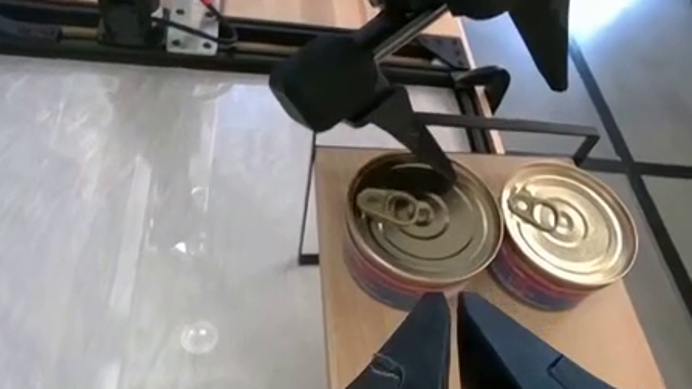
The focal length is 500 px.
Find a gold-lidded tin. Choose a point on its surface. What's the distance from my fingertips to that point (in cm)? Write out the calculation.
Where the fingertips would meet: at (467, 321), depth: about 10.9 cm
Gold-lidded tin: at (568, 248), depth: about 27.8 cm
Ahead = object depth - fingertip depth = 27.8 - 10.9 = 16.9 cm
Right of the fingertips: about 7.3 cm
Down from the fingertips: about -1.1 cm
Straight-line distance = sqrt(ahead^2 + right^2 + down^2) = sqrt(16.9^2 + 7.3^2 + (-1.1)^2) = 18.4 cm
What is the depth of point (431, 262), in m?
0.260
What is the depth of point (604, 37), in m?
2.482
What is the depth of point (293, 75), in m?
0.225
